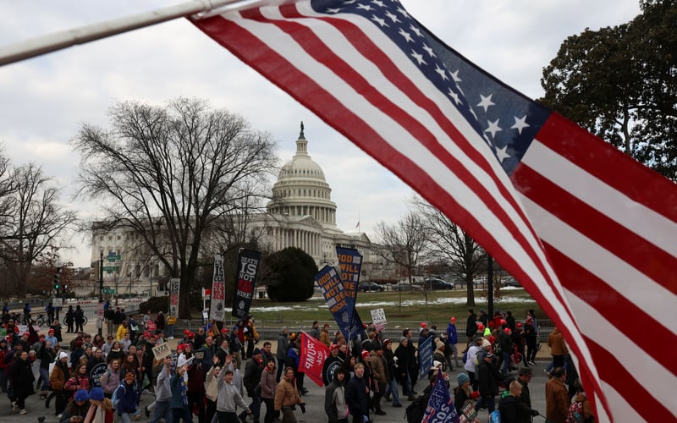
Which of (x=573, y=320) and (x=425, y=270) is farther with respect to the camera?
(x=425, y=270)

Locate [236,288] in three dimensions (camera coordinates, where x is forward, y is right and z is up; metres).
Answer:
(16.98, -2.75, -2.06)

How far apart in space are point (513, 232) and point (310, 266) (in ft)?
216

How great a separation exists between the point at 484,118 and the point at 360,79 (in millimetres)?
979

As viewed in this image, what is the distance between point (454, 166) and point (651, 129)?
2680 cm

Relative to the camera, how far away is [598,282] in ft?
12.8

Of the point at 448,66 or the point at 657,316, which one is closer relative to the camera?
the point at 657,316

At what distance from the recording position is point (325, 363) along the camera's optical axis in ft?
43.6

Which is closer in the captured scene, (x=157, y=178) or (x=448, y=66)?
(x=448, y=66)

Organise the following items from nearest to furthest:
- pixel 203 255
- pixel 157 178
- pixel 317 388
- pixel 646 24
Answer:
pixel 317 388 → pixel 646 24 → pixel 157 178 → pixel 203 255

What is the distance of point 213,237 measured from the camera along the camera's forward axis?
45.6 metres

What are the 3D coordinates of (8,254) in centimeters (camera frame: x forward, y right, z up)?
(4566, -2386, -309)

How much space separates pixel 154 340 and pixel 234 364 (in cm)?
560

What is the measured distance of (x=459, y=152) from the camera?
12.8 ft

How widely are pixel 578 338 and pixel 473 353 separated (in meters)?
12.5

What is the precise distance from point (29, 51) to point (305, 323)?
31.2 meters

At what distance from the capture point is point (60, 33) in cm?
262

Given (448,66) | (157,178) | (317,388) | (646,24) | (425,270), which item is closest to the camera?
(448,66)

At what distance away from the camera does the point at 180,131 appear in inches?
1511

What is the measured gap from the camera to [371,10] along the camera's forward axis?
4.61m

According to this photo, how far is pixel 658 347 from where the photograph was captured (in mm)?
3707

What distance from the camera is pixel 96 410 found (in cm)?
884

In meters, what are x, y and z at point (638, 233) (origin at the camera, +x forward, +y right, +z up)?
(3.94, 1.87, -0.13)
